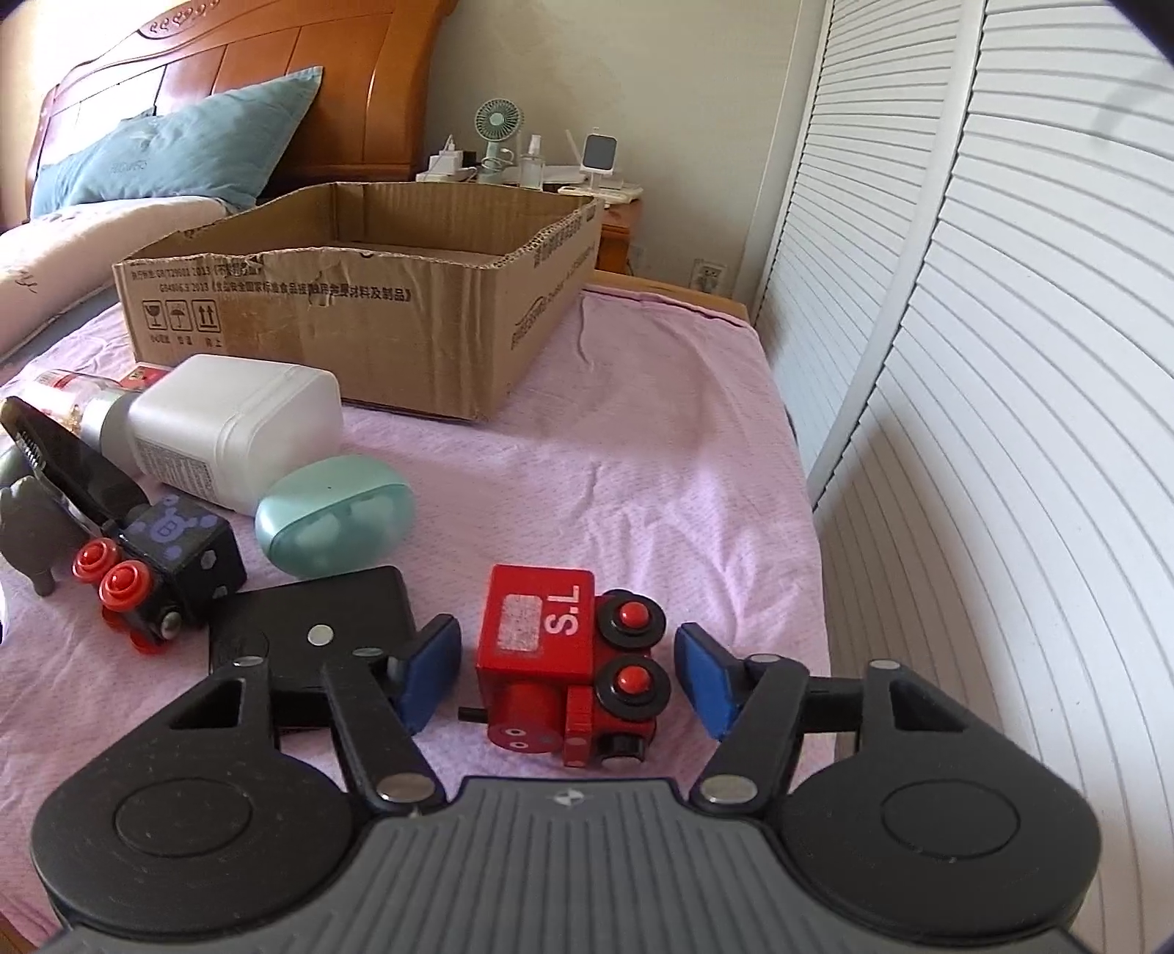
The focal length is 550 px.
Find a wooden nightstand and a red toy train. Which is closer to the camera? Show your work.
Wooden nightstand: at (621, 220), depth ≈ 89.3 cm
Red toy train: at (569, 677), depth ≈ 11.7 cm
Compare the depths: 11.7 < 89.3
Closer to the camera: red toy train
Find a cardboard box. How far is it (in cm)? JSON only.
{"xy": [425, 293], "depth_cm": 20.2}
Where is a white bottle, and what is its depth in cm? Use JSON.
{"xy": [218, 428], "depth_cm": 16.7}
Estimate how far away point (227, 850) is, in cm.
4.0
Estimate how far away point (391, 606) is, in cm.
15.7
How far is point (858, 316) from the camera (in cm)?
64.5
